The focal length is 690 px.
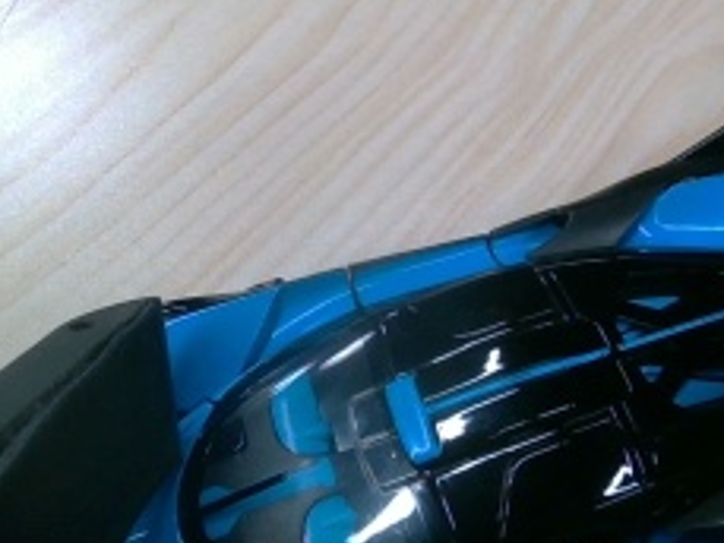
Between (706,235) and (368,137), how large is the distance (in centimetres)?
7.8

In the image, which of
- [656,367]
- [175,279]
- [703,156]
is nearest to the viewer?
[656,367]

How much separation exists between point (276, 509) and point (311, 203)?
7.4cm

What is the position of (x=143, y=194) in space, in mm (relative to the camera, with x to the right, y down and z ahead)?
(-46, -16, 149)

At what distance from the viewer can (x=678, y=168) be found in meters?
0.114

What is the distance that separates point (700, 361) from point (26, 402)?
8.1cm

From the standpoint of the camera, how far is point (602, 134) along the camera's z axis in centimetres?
15.7

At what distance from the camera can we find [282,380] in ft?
0.317

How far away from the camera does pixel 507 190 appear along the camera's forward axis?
14.8cm

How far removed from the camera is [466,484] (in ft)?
0.274

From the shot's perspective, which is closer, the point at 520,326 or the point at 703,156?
the point at 520,326

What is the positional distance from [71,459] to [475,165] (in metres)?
0.108

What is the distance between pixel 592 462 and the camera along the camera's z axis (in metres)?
0.084

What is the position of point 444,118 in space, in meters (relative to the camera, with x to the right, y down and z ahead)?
(0.019, -0.036, 0.160)

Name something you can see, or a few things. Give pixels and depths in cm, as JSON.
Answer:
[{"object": "glossy blue-and-black toy car", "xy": [491, 443], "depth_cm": 8.5}]

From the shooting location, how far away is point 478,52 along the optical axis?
6.72 inches

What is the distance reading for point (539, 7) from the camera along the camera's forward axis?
0.179 meters

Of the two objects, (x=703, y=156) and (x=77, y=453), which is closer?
(x=77, y=453)
